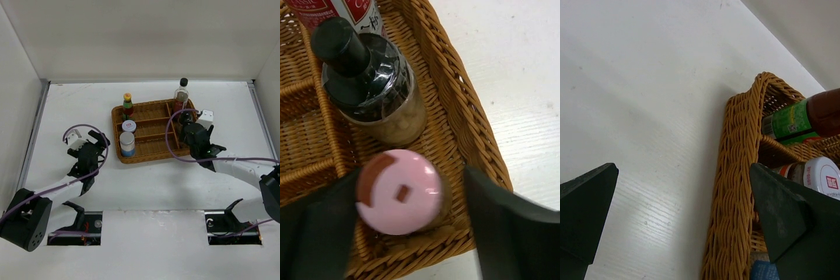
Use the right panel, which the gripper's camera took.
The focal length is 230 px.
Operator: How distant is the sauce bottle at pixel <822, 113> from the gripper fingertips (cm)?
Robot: 18.4
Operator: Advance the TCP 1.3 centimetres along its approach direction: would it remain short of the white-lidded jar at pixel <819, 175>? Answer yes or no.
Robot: yes
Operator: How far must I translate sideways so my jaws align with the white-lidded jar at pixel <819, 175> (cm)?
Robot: 12.5 to the right
